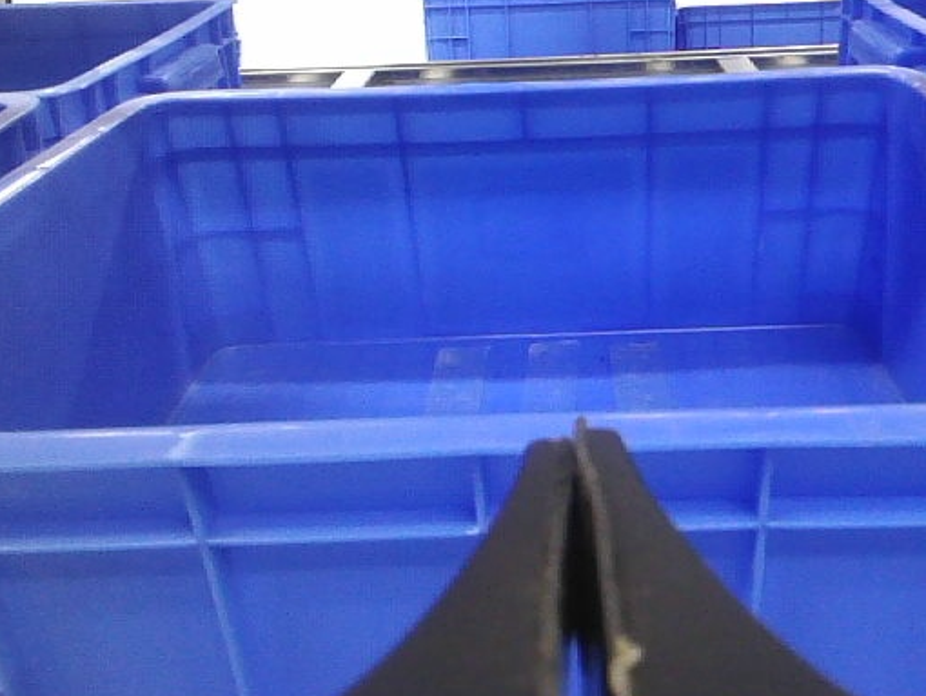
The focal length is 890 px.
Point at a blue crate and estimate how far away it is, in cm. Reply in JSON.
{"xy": [618, 15], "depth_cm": 152.7}
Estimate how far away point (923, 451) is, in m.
0.21
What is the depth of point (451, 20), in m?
1.53
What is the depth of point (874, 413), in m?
0.21
